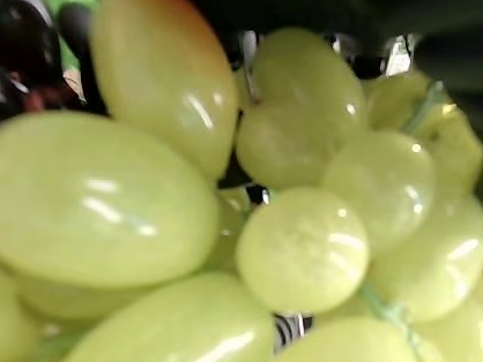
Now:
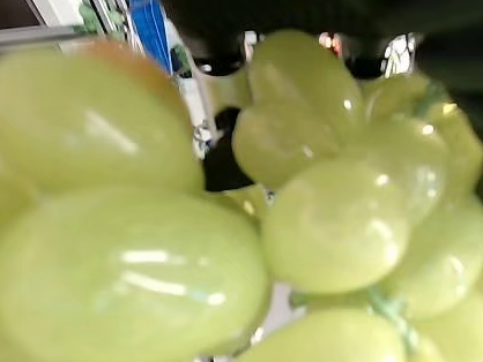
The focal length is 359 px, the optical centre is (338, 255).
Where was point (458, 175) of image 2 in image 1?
moved
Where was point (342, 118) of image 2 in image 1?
moved
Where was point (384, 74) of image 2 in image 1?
on the gripper
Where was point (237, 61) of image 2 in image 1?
on the gripper
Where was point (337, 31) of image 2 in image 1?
on the gripper
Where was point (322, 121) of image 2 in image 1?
moved
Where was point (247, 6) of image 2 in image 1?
on the gripper
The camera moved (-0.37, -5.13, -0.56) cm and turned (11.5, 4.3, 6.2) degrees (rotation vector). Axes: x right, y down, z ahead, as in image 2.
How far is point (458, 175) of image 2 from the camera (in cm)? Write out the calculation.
Match in image 1: it moved, so can't triangulate
Estimated depth ≈ 7.5 cm
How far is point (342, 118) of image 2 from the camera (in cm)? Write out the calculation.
Match in image 1: it moved, so can't triangulate
Estimated depth ≈ 7.9 cm
